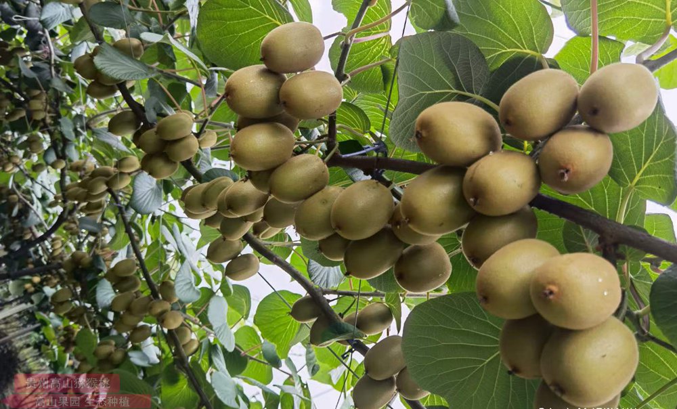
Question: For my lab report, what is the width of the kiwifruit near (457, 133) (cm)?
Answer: Something like 5 cm.

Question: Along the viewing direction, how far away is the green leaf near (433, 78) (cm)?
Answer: Looks like 73 cm.

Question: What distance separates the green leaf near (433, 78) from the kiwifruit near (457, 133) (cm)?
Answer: Looks like 13 cm.

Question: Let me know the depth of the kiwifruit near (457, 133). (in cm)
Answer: Its depth is about 62 cm.

